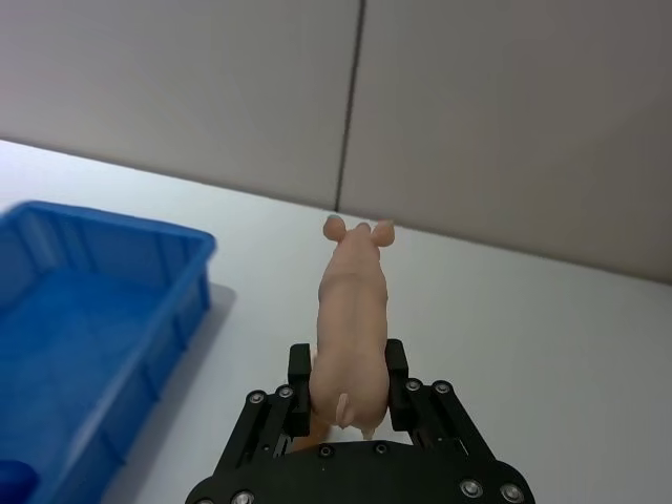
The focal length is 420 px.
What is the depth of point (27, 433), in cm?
27.8
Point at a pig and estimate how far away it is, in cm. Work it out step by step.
Pixel: (349, 383)
Edge pixels: (317, 325), (387, 330)
Size in the image = sqrt((387 - 317)^2 + (330 - 325)^2) = 70 px
Physical size ≈ 2.7 cm
Depth = focal length * physical size / size in the image = 420 * 2.7 / 70 = 16.2 cm
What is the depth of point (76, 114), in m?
0.530
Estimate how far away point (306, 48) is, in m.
0.415
